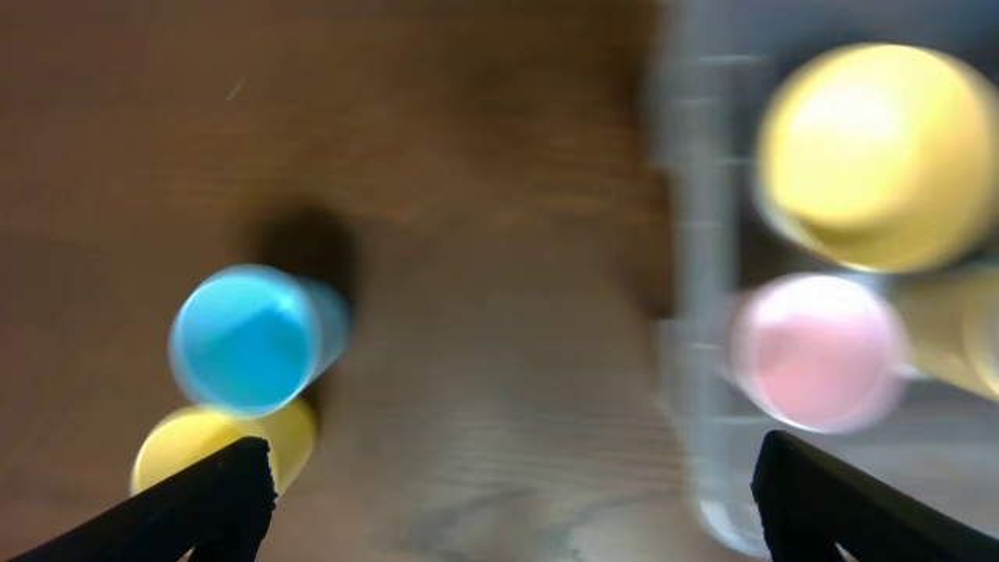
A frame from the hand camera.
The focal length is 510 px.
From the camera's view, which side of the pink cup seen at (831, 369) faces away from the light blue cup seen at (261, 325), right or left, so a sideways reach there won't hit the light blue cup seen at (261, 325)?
right
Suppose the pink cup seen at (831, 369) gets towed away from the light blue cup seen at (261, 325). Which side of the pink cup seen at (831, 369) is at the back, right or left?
left
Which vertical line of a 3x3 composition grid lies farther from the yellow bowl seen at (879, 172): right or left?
left
